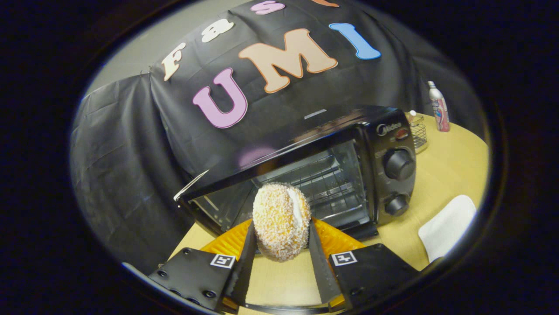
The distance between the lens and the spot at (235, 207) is twenty-six centimetres.
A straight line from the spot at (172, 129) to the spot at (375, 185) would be one hundred centimetres long.
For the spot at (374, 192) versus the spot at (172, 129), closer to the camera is the spot at (374, 192).
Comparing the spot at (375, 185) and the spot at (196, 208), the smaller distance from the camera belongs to the spot at (375, 185).
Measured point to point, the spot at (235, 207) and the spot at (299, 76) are fifty-six centimetres apart.
